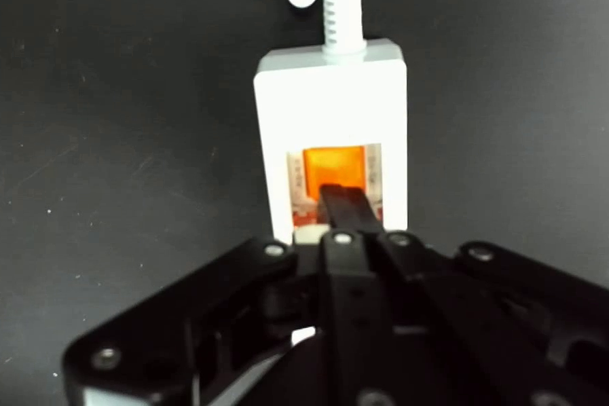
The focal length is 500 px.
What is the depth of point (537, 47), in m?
0.186
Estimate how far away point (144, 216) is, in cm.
24.4
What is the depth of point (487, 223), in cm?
22.0
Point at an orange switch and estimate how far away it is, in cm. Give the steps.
Position in the image: (334, 163)
Edges: (306, 175), (364, 169)
Apparent size = sqrt((364 - 306)^2 + (175 - 169)^2) = 58 px
Physical size: about 2.1 cm
Depth = focal length * physical size / apparent size = 500 * 2.1 / 58 = 18.1 cm
